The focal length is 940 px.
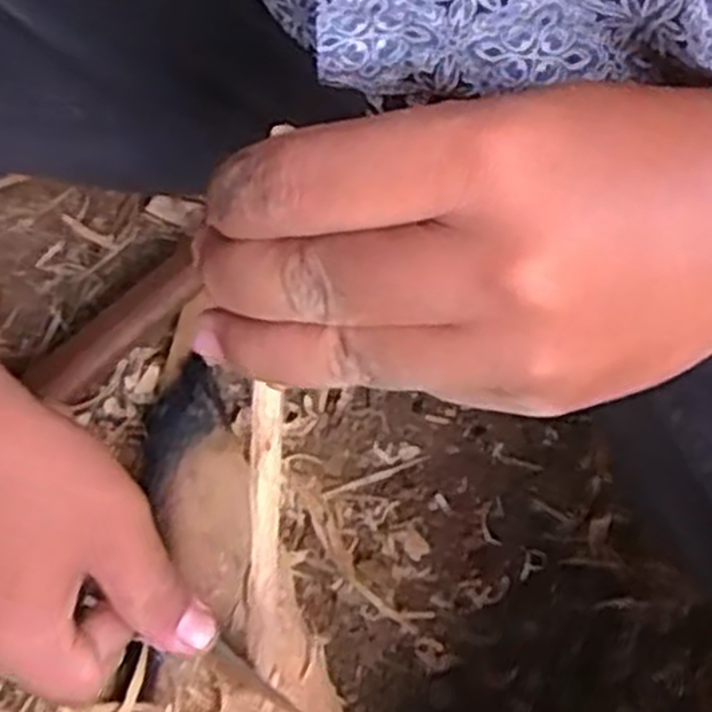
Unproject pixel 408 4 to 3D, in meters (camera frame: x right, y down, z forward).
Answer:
(0.014, -0.096, 0.246)

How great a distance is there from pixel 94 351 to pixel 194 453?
0.255ft

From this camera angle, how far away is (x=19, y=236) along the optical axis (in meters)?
0.55

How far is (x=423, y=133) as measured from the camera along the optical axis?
19.1cm

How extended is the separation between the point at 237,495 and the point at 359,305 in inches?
9.54

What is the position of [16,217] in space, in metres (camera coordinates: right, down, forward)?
(-0.191, -0.081, 0.551)

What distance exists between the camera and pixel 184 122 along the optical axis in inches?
14.79

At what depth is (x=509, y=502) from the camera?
436 mm

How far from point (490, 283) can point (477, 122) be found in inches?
1.32

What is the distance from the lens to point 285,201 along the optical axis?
20.1 centimetres

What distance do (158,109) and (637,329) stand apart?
0.24m

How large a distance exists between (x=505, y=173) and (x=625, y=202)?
1.14 inches

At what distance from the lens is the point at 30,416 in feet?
1.00

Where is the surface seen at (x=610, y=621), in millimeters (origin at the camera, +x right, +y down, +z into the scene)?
(108, 109, 402)

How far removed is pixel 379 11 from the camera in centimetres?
24.9

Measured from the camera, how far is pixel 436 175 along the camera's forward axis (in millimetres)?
191

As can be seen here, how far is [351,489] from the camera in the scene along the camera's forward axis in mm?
449

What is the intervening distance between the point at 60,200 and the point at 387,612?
0.30 metres
